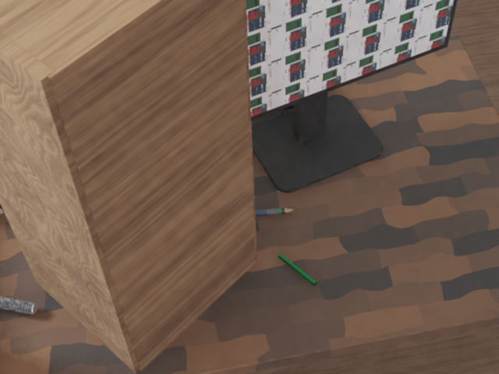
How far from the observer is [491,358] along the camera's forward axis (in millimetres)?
2139

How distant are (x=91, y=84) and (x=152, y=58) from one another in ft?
0.27

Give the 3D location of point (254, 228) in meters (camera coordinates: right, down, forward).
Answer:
(0.008, 0.067, 1.346)

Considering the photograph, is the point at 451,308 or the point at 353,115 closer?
the point at 451,308

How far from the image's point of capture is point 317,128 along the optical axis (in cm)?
155.3

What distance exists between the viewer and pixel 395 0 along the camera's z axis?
1.37 meters

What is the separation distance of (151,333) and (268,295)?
0.22 metres

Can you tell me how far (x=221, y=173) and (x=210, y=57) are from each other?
0.717ft

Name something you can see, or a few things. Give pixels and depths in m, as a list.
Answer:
- monitor [323, 61]: 1.402 m

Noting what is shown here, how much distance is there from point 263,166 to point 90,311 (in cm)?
44.2

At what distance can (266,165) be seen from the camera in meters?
1.53

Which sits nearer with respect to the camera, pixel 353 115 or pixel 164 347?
pixel 164 347

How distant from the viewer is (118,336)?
122.8 cm

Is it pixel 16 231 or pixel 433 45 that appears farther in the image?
pixel 433 45

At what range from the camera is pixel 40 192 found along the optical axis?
103.6 cm

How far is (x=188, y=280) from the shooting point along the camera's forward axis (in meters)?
1.26

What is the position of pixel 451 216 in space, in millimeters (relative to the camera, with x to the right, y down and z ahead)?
(351, 52, 1462)

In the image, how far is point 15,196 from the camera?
1138 mm
